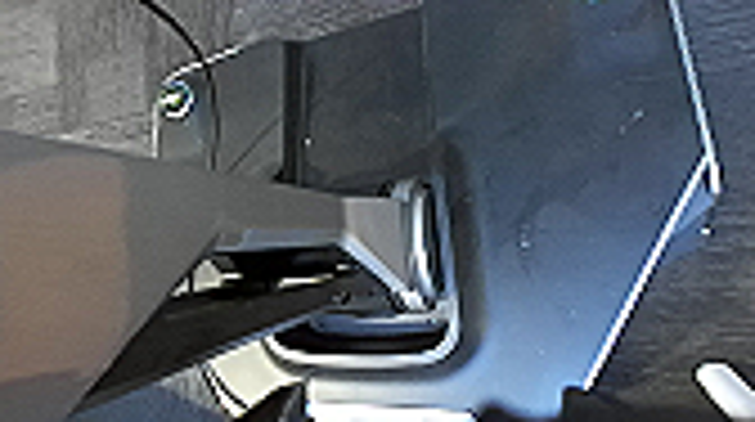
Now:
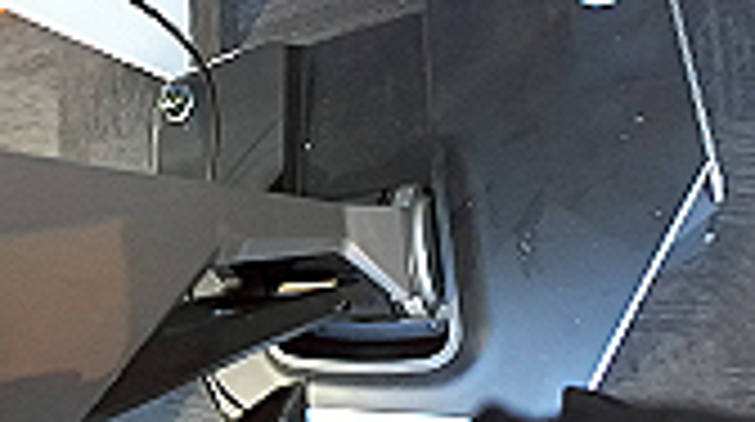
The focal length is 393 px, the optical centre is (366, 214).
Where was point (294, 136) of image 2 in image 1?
[294, 132]
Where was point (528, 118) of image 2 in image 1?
[527, 114]
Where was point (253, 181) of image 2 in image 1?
[254, 176]
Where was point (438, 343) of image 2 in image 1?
[437, 338]
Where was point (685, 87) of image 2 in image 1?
[684, 88]
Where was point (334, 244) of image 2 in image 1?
[333, 235]
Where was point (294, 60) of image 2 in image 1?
[293, 56]
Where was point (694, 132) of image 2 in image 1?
[692, 129]
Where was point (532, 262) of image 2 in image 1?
[531, 257]
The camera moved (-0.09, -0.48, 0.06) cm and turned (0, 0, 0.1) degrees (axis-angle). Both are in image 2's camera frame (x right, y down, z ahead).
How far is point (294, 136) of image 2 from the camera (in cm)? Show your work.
Same point in image 1: (294, 132)
Lens distortion: small
With the camera's turn undone = (294, 132) rotated by (0, 0, -0.1) degrees = (294, 132)
Disparity in y = 132 - 136 = -4 px, too small to triangulate
Estimated depth ~ 52.2 cm
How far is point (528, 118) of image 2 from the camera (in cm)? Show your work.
Same point in image 1: (527, 114)
Lens distortion: small
With the camera's turn undone = (527, 114) rotated by (0, 0, -0.1) degrees = (527, 114)
Disparity in y = 114 - 118 = -4 px, too small to triangulate
Estimated depth ~ 39.8 cm
